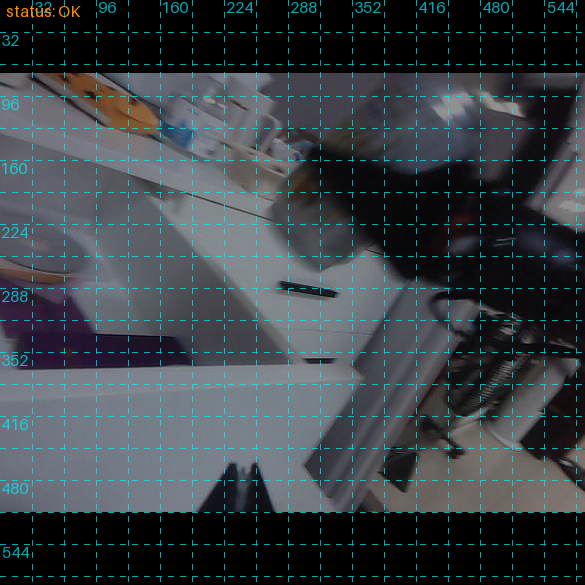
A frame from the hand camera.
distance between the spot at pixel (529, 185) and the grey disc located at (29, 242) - 513 mm
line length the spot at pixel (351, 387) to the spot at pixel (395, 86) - 222 mm
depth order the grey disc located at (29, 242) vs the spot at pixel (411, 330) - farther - The spot at pixel (411, 330)
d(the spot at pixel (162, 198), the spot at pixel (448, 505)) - 1978 mm
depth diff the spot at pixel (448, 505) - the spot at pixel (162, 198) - 1463 mm
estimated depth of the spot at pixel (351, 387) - 364 mm
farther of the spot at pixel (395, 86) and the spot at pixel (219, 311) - The spot at pixel (219, 311)
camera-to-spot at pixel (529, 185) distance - 247 mm
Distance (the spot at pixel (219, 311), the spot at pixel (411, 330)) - 712 mm
